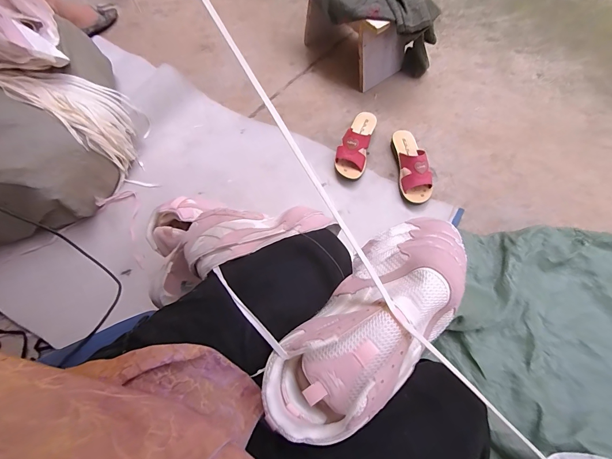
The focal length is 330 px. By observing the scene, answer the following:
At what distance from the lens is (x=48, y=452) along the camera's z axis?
0.166 metres

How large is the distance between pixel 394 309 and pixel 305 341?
0.094 metres

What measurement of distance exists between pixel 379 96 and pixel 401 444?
3.125 feet

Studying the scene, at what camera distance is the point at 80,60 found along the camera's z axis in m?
0.986

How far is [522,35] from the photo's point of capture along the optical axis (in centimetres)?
113.3

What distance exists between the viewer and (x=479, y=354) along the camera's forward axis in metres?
0.723

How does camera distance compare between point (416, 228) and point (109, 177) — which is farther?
point (109, 177)

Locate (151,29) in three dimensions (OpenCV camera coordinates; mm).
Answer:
(-563, -729, 1198)

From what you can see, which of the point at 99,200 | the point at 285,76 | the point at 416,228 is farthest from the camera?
the point at 285,76

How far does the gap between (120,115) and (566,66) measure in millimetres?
1389

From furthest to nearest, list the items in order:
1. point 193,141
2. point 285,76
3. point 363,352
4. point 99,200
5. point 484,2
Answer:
point 484,2
point 285,76
point 193,141
point 99,200
point 363,352

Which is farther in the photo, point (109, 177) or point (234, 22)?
point (234, 22)

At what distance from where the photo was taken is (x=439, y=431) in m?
0.325

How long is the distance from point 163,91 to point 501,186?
102.0 cm

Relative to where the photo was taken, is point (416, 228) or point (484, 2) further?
point (484, 2)

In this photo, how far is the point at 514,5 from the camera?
1.191 meters

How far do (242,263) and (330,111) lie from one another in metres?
0.758

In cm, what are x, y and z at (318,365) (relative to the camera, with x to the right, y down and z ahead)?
(1.2, 13.3, 32.1)

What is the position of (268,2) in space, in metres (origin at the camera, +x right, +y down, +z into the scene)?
(-0.138, -0.841, 1.221)

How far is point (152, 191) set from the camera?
36.35 inches

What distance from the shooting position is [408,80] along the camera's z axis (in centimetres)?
104.0

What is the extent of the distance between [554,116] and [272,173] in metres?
0.862

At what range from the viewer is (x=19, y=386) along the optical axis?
0.179 metres
